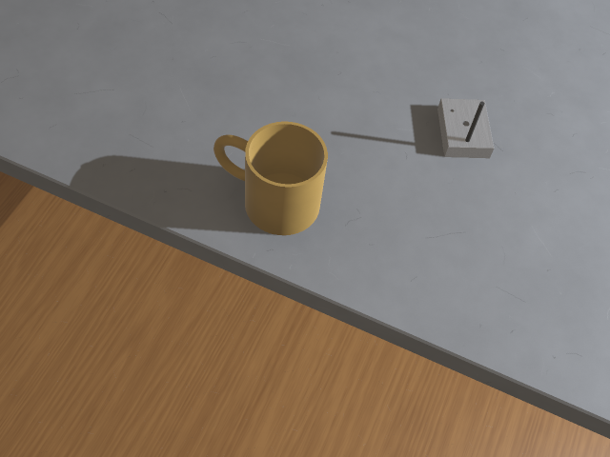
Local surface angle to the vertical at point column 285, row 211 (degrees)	0°
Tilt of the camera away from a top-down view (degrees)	33°
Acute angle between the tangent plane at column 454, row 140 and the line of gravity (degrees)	90°
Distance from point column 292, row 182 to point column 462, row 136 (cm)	18 cm
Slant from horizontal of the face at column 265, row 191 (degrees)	90°
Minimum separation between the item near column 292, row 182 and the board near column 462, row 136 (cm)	14 cm
